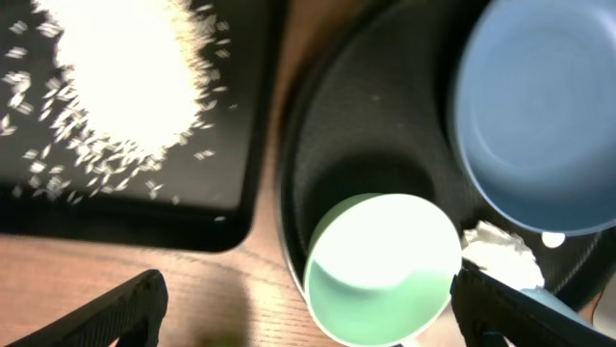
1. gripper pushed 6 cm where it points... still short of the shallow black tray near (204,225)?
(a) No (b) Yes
b
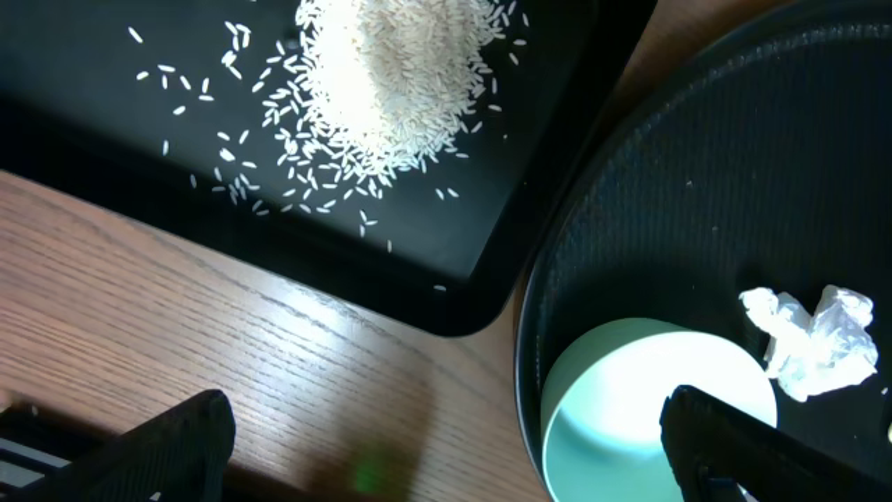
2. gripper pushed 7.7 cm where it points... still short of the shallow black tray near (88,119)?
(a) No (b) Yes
b
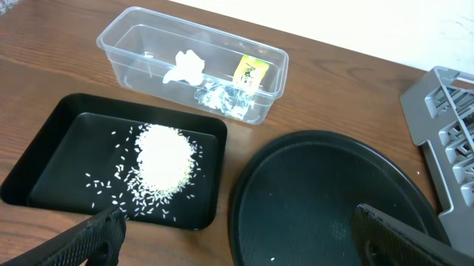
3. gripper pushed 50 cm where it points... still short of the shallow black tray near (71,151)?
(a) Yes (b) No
b
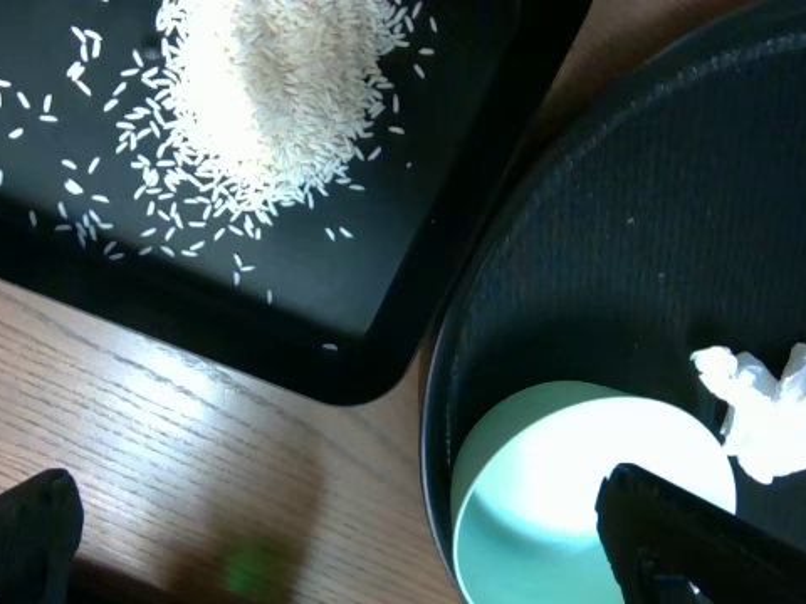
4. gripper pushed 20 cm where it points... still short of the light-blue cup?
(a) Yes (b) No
b
